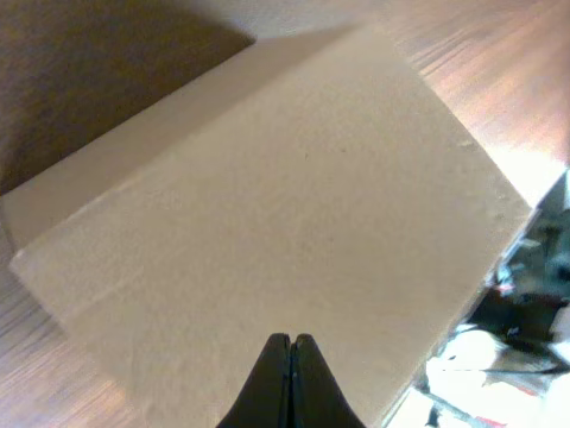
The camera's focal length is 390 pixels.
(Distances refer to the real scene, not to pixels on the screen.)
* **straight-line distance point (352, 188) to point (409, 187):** 3.1 centimetres
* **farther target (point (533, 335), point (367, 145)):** point (533, 335)
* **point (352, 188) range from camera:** 16.8 centimetres
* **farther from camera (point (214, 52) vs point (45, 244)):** point (214, 52)
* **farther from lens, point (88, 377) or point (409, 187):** point (88, 377)
